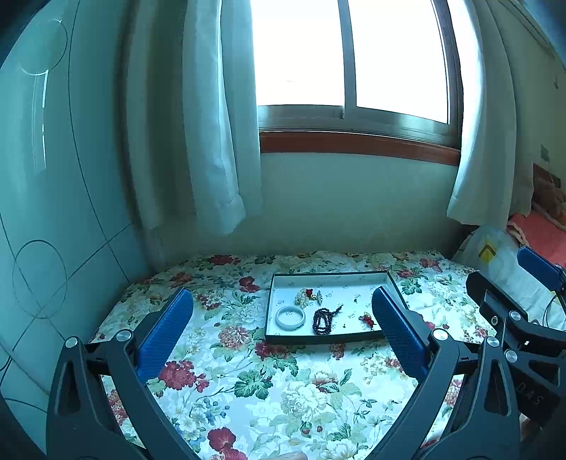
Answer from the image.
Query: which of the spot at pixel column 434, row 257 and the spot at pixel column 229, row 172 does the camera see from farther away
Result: The spot at pixel column 434, row 257
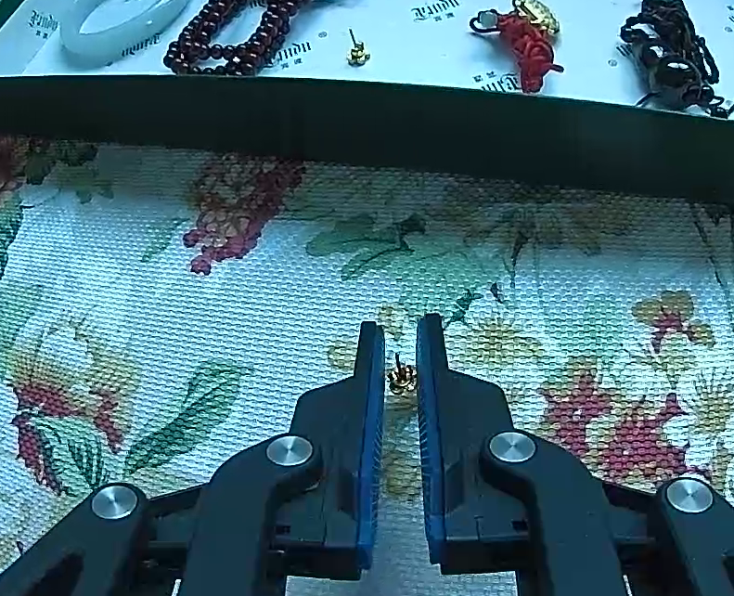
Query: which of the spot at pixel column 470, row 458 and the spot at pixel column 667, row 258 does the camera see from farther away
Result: The spot at pixel column 667, row 258
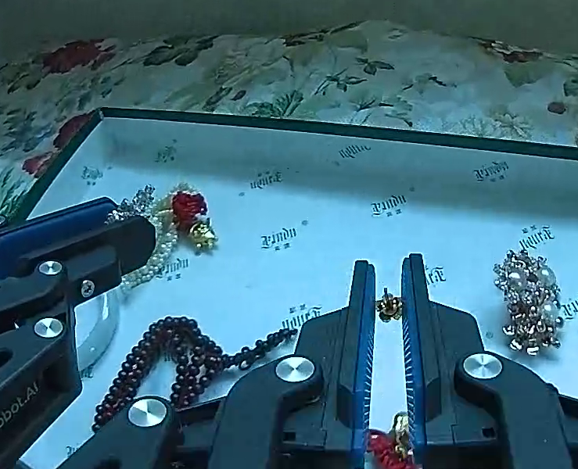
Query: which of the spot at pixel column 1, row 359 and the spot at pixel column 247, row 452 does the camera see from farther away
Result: The spot at pixel column 1, row 359
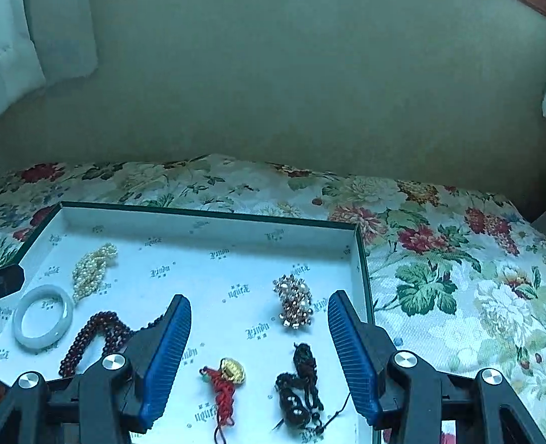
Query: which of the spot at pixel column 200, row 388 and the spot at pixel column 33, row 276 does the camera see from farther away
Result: The spot at pixel column 33, row 276
